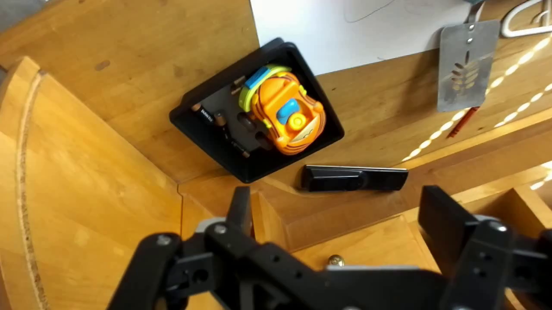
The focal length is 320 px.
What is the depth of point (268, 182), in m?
0.551
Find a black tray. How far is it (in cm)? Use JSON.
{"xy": [258, 165], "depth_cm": 48.4}
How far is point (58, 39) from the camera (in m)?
0.331
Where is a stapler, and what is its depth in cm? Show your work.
Pixel: (341, 180)
Opposite edges: (300, 178), (405, 180)
Apparent size = √((405 - 300)² + (180 - 178)²) = 105 px
True size ≈ 19.5 cm
Distance from the camera = focal length × true size / apparent size = 320 × 19.5 / 105 = 59.4 cm
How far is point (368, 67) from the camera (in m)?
0.427
